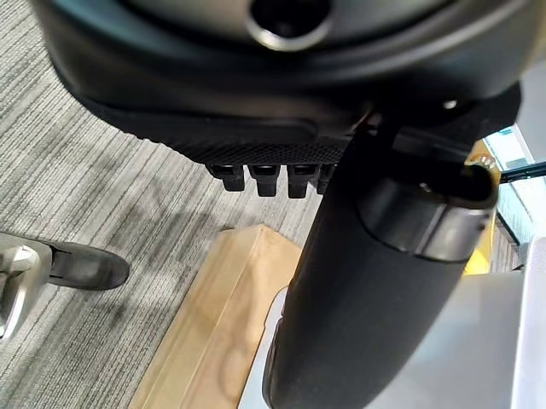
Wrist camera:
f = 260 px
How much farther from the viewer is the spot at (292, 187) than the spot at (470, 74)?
4.6 in
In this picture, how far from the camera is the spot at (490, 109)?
2.1 in
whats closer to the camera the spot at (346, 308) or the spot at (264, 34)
the spot at (264, 34)
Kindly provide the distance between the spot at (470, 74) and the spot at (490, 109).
0.4 in
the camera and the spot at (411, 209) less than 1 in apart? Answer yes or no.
no
